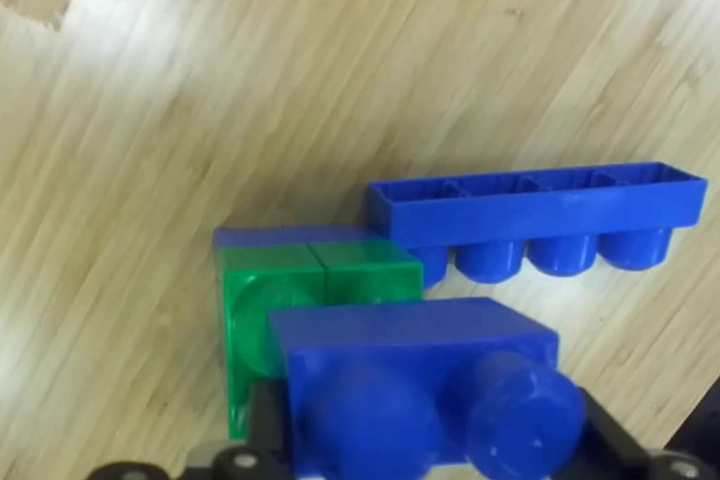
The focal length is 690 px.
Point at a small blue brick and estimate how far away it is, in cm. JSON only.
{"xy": [315, 233], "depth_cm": 25.6}
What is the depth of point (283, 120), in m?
0.267
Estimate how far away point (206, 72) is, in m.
0.257
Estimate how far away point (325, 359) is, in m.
0.152
